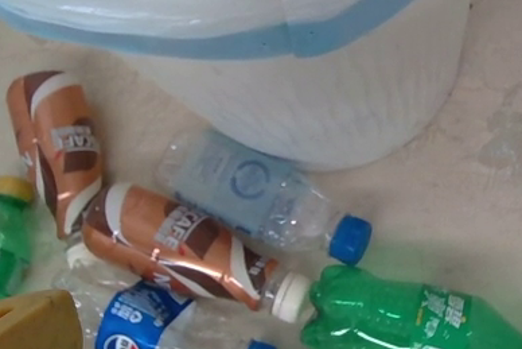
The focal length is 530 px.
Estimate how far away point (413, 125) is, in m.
0.383
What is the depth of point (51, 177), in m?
0.406
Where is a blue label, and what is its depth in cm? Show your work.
Location: (140, 311)
Endpoints: (109, 306), (161, 335)
Size in the image = √((161 - 109)² + (335 - 306)²) = 60 px
Real size ≈ 3.9 cm
Depth = focal length × real size / size in the image = 530 × 3.9 / 60 = 34.5 cm
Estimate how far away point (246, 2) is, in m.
0.171
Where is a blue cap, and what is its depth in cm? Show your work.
Location: (351, 236)
Endpoints: (340, 261), (361, 218)
Size in the image = √((361 - 340)² + (261 - 218)²) = 48 px
Real size ≈ 3.1 cm
Depth = focal length × real size / size in the image = 530 × 3.1 / 48 = 34.2 cm
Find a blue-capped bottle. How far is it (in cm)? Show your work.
Location: (250, 189)
Endpoints: (167, 148), (366, 248)
Size in the image = √((366 - 167)² + (248 - 148)²) = 223 px
Real size ≈ 16.3 cm
Depth = focal length × real size / size in the image = 530 × 16.3 / 223 = 38.7 cm
